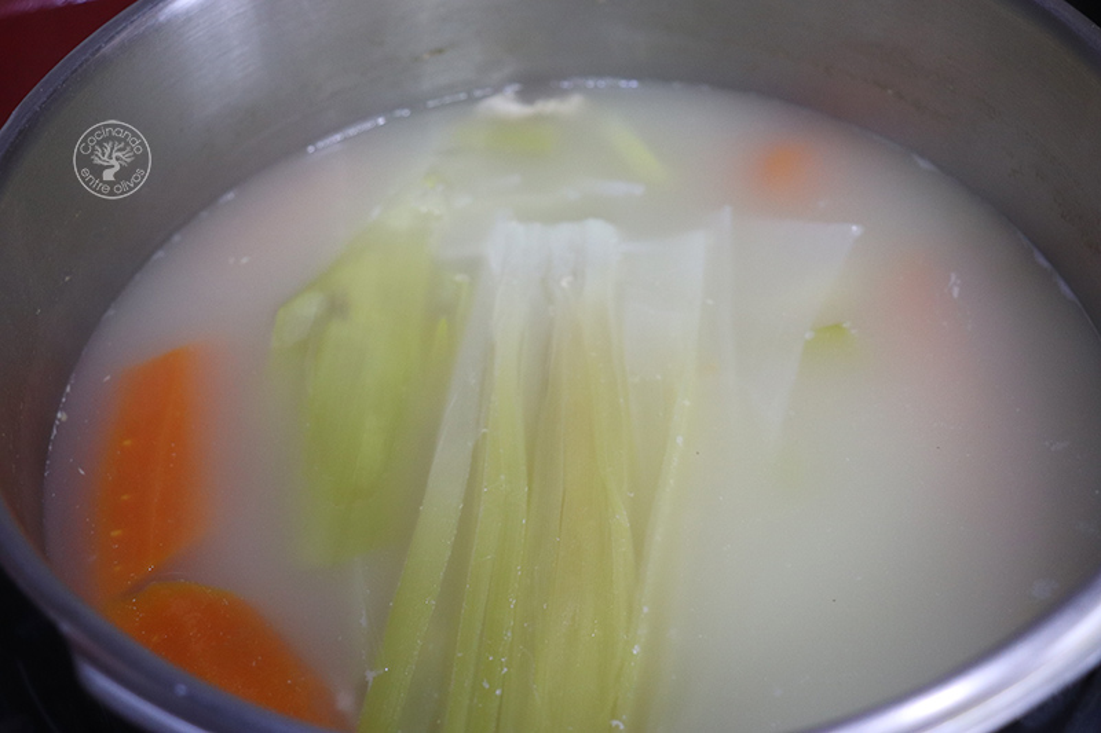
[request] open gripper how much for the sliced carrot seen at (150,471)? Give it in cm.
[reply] The sliced carrot seen at (150,471) is roughly 2.0 centimeters across.
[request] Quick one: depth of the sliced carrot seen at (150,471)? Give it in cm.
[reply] The z-distance from the camera to the sliced carrot seen at (150,471) is 31.6 centimeters.
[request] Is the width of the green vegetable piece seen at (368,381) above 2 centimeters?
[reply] Yes
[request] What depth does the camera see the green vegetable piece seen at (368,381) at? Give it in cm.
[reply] The green vegetable piece seen at (368,381) appears at a camera distance of 32.5 centimeters.
